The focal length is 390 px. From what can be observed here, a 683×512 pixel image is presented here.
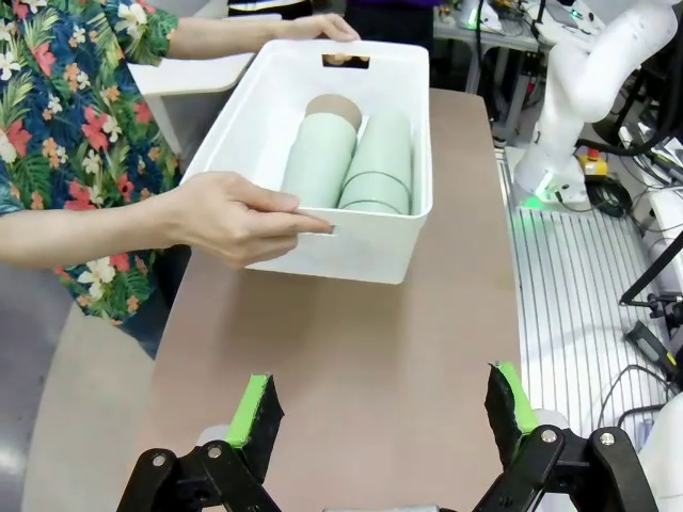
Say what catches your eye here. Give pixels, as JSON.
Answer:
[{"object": "basket", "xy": [352, 240]}]

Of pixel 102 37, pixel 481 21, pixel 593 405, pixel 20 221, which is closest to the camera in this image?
pixel 20 221

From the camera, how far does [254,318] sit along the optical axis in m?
0.628

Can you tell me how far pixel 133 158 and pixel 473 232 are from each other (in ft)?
2.155

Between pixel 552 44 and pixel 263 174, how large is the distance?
1.807 m

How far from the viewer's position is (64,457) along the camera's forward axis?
48.32 inches

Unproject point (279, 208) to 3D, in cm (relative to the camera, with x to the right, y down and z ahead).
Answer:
(-6.0, -5.1, 35.0)

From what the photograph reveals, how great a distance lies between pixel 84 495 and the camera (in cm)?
114.6

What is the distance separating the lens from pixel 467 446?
0.508 m

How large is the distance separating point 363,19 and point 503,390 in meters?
1.501

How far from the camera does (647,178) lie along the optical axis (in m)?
0.868

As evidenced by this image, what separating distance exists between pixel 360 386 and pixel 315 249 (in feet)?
0.828

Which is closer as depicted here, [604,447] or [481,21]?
[604,447]

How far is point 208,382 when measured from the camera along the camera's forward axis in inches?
22.30

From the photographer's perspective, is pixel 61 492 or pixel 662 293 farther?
pixel 61 492

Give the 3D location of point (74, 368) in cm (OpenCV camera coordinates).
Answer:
(-126.9, 49.1, 146.0)

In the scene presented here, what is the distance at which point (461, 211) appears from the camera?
74.7 cm

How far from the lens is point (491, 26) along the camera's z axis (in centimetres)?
160.3
